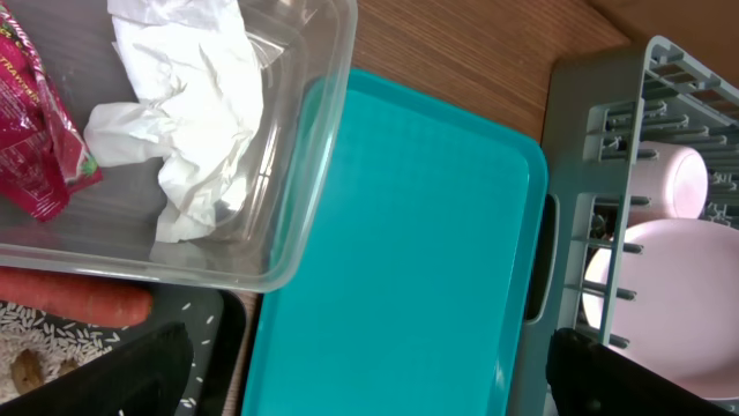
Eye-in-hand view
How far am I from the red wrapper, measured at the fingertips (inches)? approx 9.0 inches
